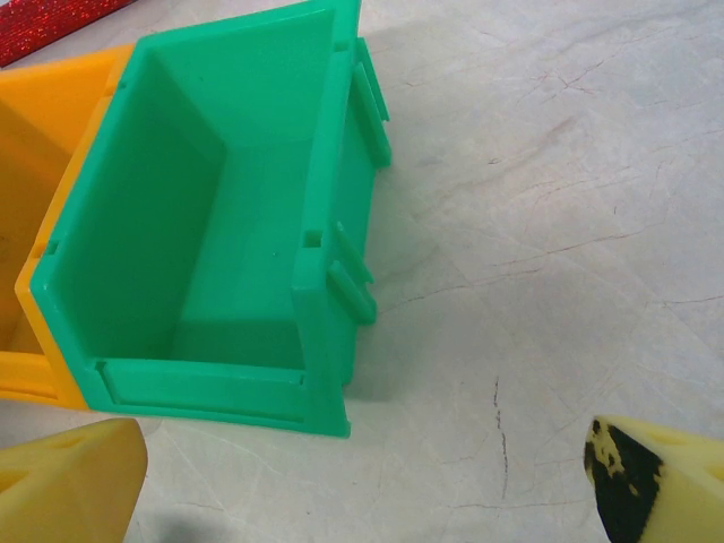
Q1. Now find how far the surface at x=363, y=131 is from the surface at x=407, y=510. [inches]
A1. 6.4 inches

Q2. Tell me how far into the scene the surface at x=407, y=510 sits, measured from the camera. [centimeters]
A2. 17.3 centimeters

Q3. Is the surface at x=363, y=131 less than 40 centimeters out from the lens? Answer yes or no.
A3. Yes

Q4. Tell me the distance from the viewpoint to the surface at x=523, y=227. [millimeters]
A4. 208 millimeters

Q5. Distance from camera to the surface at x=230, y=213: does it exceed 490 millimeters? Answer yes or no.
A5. No

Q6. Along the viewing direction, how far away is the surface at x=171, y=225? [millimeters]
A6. 233 millimeters

